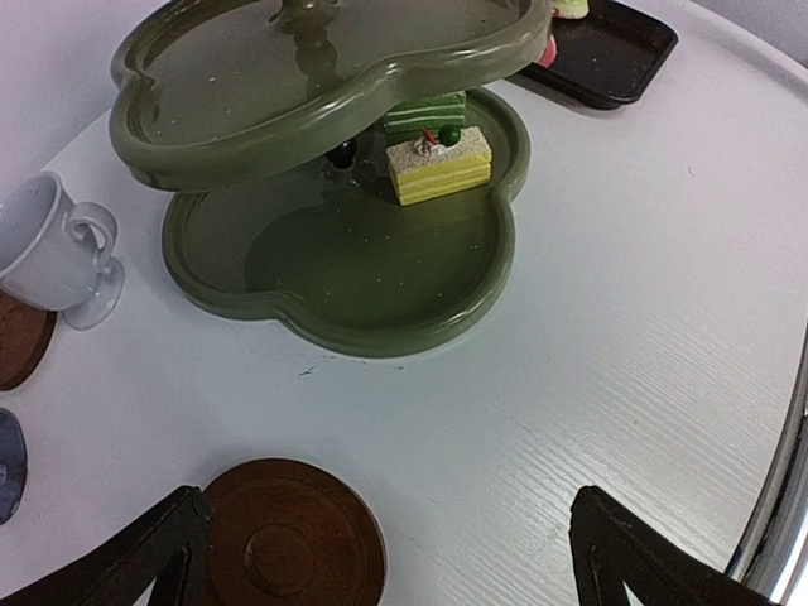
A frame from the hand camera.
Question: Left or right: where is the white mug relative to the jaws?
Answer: left

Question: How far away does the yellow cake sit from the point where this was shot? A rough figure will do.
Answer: about 263 mm

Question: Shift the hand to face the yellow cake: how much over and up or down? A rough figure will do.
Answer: 31 mm right, then 50 mm up

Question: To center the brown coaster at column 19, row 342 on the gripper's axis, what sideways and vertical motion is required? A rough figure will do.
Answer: 306 mm left, then 58 mm down

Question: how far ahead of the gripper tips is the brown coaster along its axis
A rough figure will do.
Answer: about 156 mm

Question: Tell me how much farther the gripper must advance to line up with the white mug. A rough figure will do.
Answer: about 132 mm

